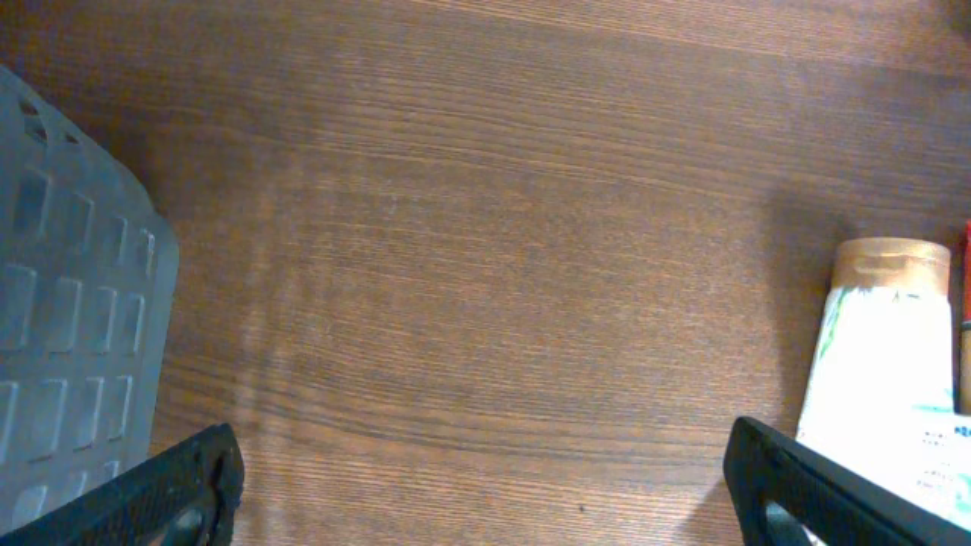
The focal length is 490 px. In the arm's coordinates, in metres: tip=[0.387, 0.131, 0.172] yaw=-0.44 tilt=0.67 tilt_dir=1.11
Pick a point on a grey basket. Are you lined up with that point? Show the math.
Grey basket: at (88, 251)
Going straight down, the gripper lands at: (477, 404)
Offset right in the image ≈ -0.162 m
Offset up in the image ≈ 0.062 m
Image right, in the arm's axes = (cos(yaw), sin(yaw)) = (cos(-0.44), sin(-0.44)) = (0.905, -0.426)
Image up, in the arm's axes = (-sin(yaw), cos(yaw)) = (0.426, 0.905)
Move = offset right × image right + offset up × image up = -0.162 × (0.905, -0.426) + 0.062 × (0.426, 0.905) = (-0.120, 0.125) m
Goal = tip + move = (0.387, 0.131) + (-0.120, 0.125) = (0.267, 0.256) m
Length of the move = √((-0.120)² + 0.125²) = 0.173 m
Lined up (within 0.02 m)? 0.173 ≥ 0.02, so no
